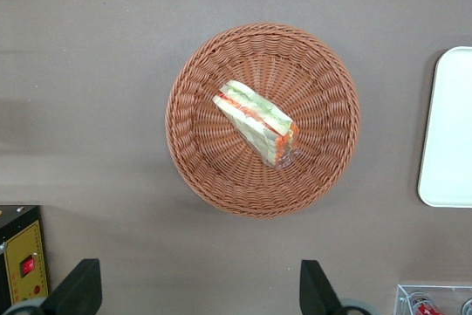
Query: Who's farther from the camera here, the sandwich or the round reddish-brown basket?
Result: the round reddish-brown basket
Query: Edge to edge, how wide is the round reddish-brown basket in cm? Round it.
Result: 29 cm
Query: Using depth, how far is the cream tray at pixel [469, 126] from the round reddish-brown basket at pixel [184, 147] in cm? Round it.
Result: 47 cm
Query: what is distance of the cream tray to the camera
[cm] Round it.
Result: 56 cm
